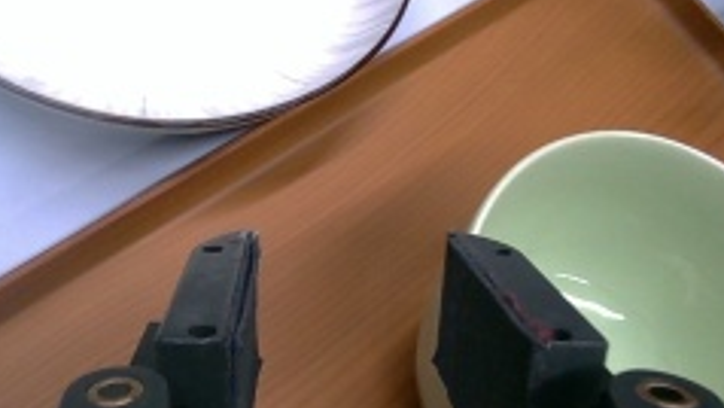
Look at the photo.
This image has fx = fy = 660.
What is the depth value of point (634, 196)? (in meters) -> 0.203
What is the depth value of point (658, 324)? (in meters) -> 0.223
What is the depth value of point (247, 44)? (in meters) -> 0.229
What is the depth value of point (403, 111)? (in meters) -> 0.248
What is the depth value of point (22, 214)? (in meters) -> 0.184
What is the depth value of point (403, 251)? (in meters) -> 0.224
